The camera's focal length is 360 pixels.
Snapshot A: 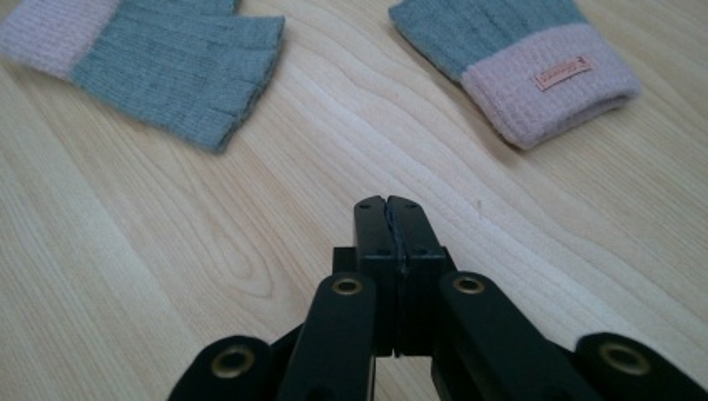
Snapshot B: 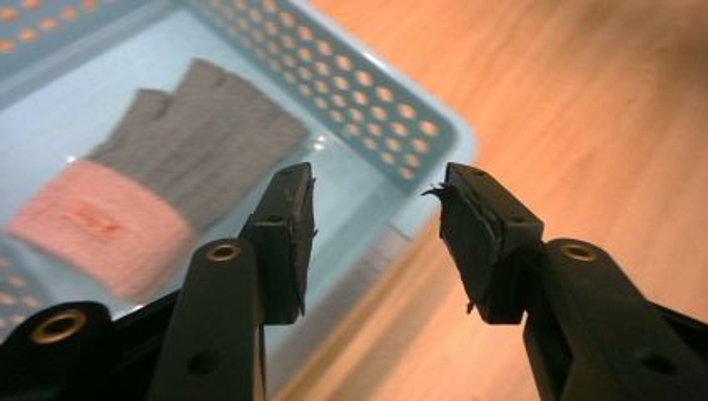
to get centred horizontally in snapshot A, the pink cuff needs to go left.
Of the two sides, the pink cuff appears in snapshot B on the left.
